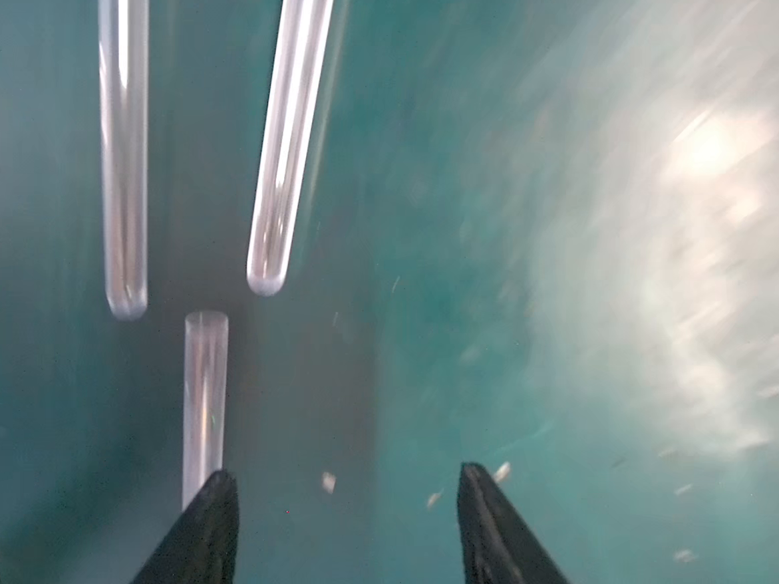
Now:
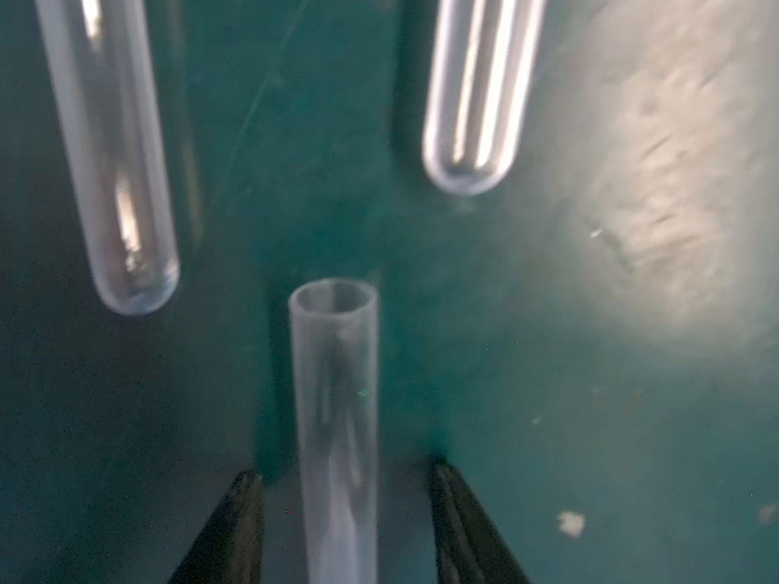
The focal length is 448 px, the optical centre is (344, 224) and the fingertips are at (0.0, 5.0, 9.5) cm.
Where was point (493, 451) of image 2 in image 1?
[285, 428]
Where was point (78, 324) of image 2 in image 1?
[103, 321]
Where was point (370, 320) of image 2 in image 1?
[223, 334]
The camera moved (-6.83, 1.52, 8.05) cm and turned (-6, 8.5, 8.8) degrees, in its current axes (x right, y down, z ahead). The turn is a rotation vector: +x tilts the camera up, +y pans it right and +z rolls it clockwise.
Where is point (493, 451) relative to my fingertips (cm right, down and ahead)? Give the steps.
Same point in image 1: (285, 428)
Lens distortion: small
Without the rotation = (285, 428) rotated by (6, -8.5, -8.8) degrees = (248, 390)
Parallax in x = 248 - 493 = -245 px
Pixels from centre = 248 - 344 = -96 px
Depth = (focal length * move right - pixels from centre * move ahead) / parallax = (448 * (-6.83) - (-96) * 8.05) / (-245) = (-3059.84 - (-772.8)) / (-245) = -2287.04 / (-245) = 9.3 cm
Right of the camera: about 3.1 cm
Down from the camera: about 4.4 cm
From the fingertips = (right, down, depth) - fingertips = (3.1, 4.4, 9.3) - (0.0, 5.0, 9.5) = (3.1, -0.6, -0.2) cm
Between the fingers? maybe
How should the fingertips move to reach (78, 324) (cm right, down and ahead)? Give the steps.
Same point in image 1: (103, 321)
Lens distortion: small, but non-square pixels can throw off triangulation
Estimated depth: about 9.0 cm
Right of the camera = (x - centre x) * depth / focal length = (78 - 344) * 9.0 / 448 = -5.3 cm
Down from the camera = (y - centre y) * depth / focal length = (324 - 224) * 9.0 / 448 = 2.0 cm
From the fingertips = (right, down, depth) - fingertips = (-5.3, 2.0, 9.0) - (0.0, 5.0, 9.5) = (-5.3, -3.0, -0.5) cm
Between the fingers? no
